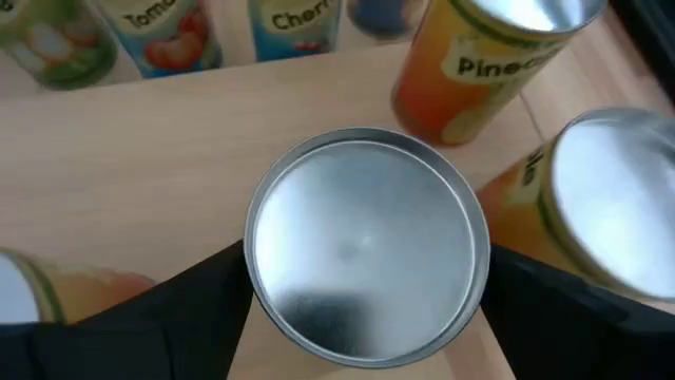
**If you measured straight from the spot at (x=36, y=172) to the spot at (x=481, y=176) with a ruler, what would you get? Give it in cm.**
Around 27.0 cm.

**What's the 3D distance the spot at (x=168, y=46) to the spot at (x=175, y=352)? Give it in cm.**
Around 22.2 cm.

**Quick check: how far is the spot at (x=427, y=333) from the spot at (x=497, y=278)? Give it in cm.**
Around 2.4 cm.

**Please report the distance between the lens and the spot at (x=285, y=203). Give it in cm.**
Around 10.0 cm.

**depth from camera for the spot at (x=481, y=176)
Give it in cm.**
Around 21.8 cm.

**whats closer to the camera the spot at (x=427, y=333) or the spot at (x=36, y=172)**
The spot at (x=427, y=333).

